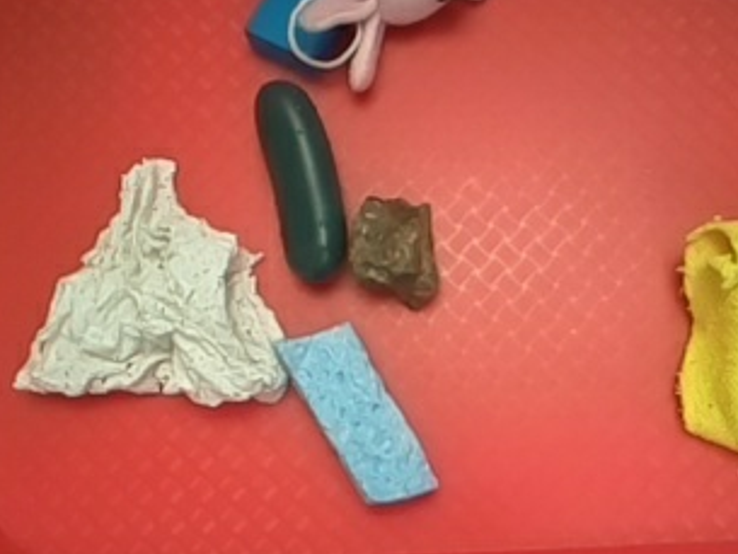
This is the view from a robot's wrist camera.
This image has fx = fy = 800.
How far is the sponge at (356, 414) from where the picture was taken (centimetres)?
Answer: 27.6
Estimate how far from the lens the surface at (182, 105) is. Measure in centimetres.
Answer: 31.9
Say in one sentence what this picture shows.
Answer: Several unrelated small objects, including a crumpled white sheet, a dark green rounded object and a brown rock-like lump, lie on a red textured surface.
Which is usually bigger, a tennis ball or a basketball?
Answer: A basketball is bigger than a tennis ball.
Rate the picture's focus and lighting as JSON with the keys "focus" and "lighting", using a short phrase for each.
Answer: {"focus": "slightly soft", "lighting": "bright, with a glare on the surface"}
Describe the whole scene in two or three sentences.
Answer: A red surface with a woven-looking texture holds a scattered group of objects. A crumpled white sheet is on the left, with a long dark green object, a rough brown lump and a light blue sponge-like strip near the middle. A blue block and part of a pale pink toy-like object are at the top, and a yellow fuzzy item is cut off at the right edge.
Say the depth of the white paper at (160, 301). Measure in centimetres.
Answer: 28.9
